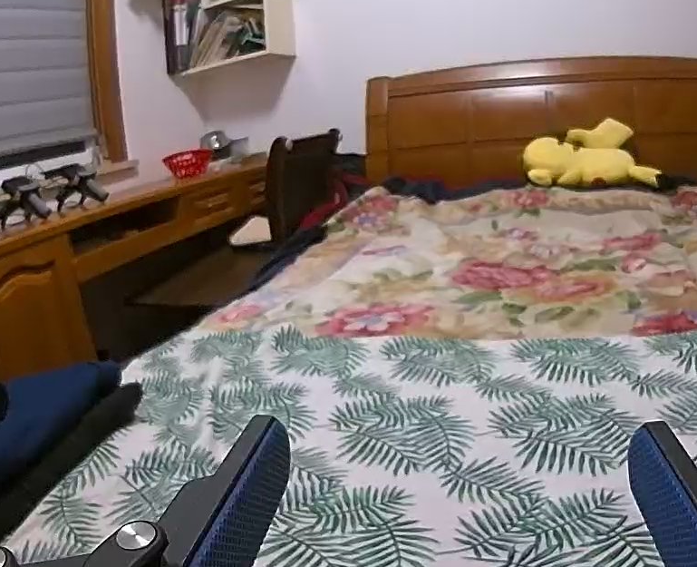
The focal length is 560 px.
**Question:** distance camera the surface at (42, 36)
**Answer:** 172.9 cm

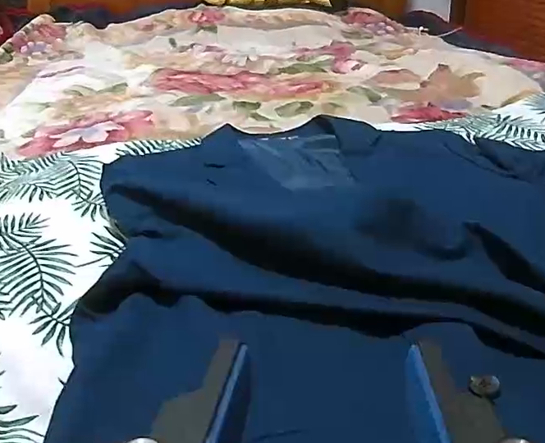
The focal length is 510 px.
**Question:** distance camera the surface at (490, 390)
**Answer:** 24.1 cm

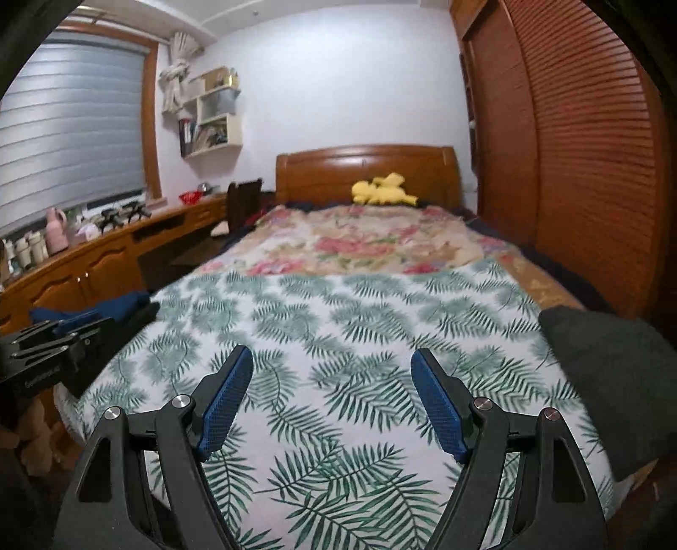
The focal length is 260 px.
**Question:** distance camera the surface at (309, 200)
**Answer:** 200.3 cm

